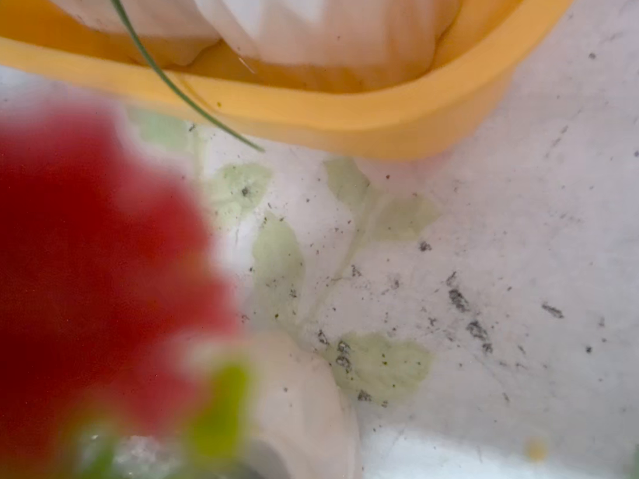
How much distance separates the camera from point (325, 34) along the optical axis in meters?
0.11

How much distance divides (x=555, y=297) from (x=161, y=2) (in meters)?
0.16

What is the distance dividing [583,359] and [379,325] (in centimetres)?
7.3

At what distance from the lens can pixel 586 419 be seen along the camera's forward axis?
128 mm

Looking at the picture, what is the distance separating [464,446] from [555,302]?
0.06 meters

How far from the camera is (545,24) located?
96mm

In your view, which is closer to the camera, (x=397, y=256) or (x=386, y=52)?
(x=386, y=52)

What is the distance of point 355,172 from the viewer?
167 mm

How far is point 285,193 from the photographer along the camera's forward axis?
17.7 centimetres

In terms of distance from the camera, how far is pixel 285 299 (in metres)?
0.17

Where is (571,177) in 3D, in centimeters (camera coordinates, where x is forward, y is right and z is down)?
(14.1, 9.0, -2.0)

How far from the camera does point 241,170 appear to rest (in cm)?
18.5

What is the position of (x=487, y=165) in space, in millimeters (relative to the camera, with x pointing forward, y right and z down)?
(150, 63, -25)

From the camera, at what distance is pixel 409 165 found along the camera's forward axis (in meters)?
0.16

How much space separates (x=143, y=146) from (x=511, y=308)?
7.06 inches

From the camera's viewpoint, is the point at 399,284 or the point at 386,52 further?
the point at 399,284

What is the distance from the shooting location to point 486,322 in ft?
0.47

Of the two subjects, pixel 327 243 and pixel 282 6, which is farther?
pixel 327 243

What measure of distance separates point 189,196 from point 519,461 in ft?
0.57

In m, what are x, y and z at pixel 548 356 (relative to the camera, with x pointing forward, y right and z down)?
(0.134, 0.082, 0.040)

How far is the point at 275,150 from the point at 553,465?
160 millimetres
